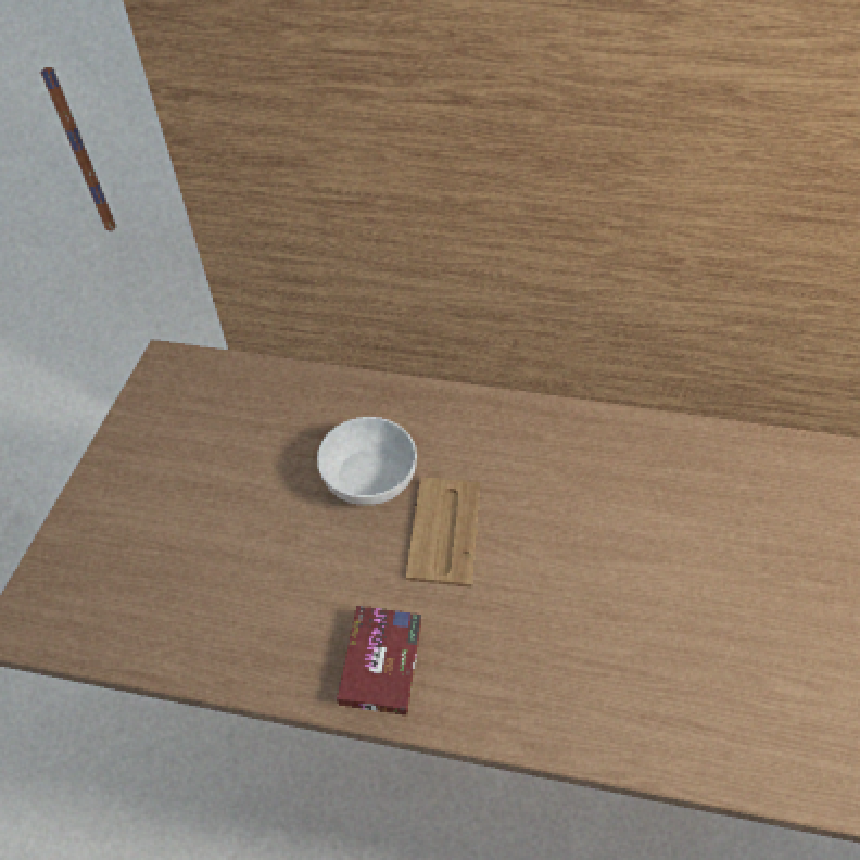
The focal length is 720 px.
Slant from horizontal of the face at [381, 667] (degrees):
0
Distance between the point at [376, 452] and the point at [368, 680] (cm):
34.0
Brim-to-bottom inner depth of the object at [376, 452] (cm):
4.7
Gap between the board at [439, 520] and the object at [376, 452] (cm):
1.8
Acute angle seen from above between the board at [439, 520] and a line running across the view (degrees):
83
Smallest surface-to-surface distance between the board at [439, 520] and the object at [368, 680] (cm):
5.5
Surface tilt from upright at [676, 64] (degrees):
0
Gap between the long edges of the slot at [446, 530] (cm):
2.3
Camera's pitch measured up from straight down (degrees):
38
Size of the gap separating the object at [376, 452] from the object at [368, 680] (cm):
14.1
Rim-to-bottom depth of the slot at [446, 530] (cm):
0.7
